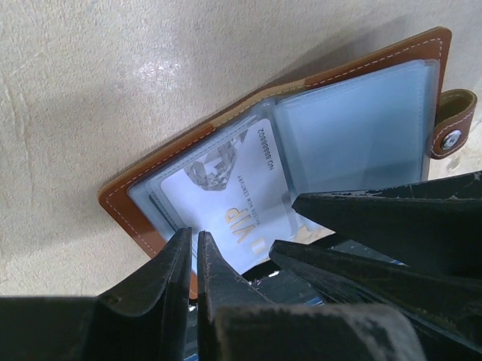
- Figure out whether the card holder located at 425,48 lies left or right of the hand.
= right
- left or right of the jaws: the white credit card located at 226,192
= right
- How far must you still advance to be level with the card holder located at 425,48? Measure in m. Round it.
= 0.04
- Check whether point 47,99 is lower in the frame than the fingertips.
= no
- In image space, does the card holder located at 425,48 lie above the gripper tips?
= yes
